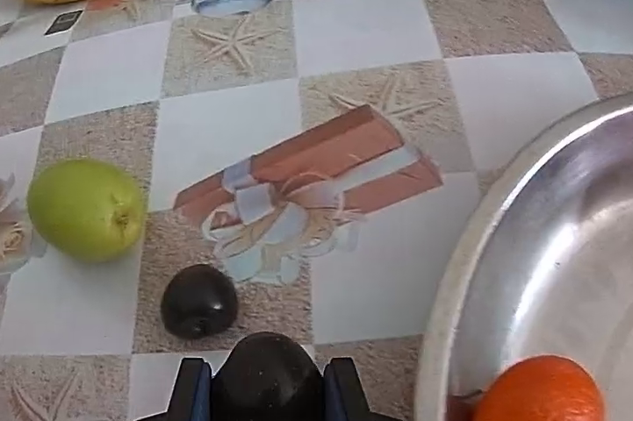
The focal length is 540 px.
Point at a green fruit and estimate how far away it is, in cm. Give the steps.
Position in the image: (85, 205)
Edge pixels: (64, 252), (108, 164)
Size in the image = sqrt((108 - 64)^2 + (252 - 164)^2) = 98 px
Real size ≈ 3.7 cm
Distance = focal length * real size / size in the image = 540 * 3.7 / 98 = 20.4 cm
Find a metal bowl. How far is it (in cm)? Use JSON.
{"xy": [578, 256], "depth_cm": 16.4}
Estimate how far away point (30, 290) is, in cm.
21.5
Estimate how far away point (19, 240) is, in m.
0.230
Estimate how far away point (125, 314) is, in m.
0.199
